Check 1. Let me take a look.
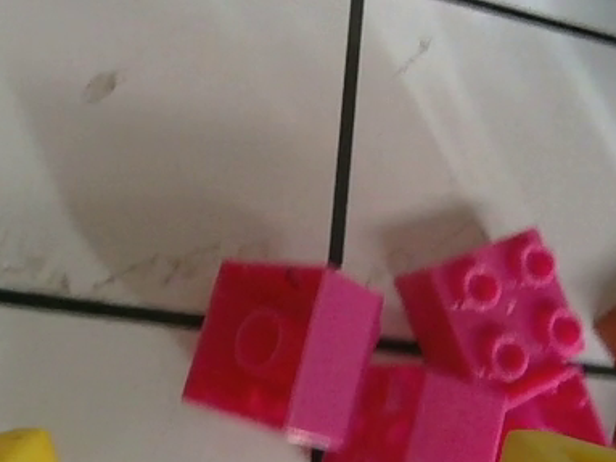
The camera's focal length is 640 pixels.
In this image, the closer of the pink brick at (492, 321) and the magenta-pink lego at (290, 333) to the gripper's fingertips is the magenta-pink lego.
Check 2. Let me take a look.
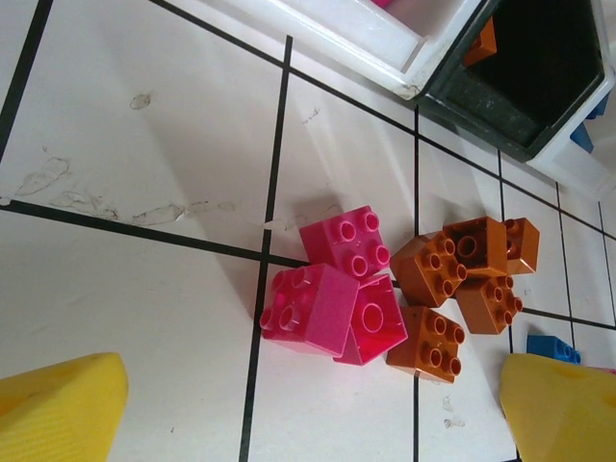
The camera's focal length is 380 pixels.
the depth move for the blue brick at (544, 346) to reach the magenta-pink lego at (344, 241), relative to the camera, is closer
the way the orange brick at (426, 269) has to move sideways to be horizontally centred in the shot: left.
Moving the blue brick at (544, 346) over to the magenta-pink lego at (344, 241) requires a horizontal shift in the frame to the left.
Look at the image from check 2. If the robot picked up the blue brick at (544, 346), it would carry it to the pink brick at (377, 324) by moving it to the left in the frame.
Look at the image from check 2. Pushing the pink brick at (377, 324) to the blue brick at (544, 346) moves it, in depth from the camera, farther
